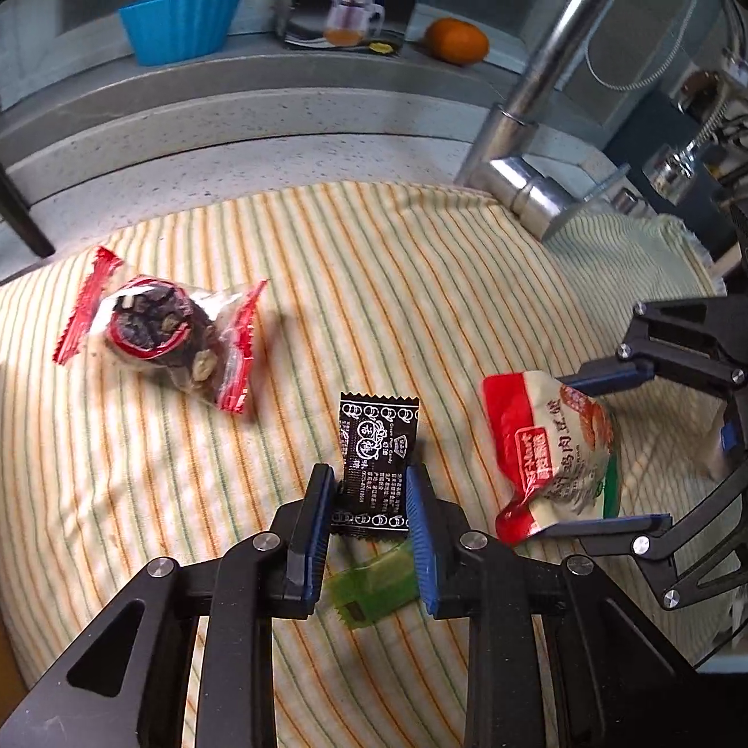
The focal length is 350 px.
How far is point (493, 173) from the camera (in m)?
0.206
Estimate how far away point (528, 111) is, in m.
0.165
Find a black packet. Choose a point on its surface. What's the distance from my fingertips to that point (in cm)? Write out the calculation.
Where the fingertips would meet: at (369, 474), depth ≈ 13.1 cm
Black packet: at (377, 430), depth ≈ 12.3 cm
Ahead = object depth − fingertip depth = 12.3 − 13.1 = -0.8 cm
Right of the fingertips ≈ 0.3 cm
Down from the fingertips ≈ -1.8 cm
Total distance = √(ahead² + right² + down²) = √((-0.8)² + 0.3² + (-1.8)²) = 2.0 cm
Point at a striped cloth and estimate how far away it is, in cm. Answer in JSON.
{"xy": [400, 289], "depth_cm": 17.0}
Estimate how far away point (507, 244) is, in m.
0.208
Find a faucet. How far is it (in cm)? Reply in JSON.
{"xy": [492, 167], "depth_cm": 20.4}
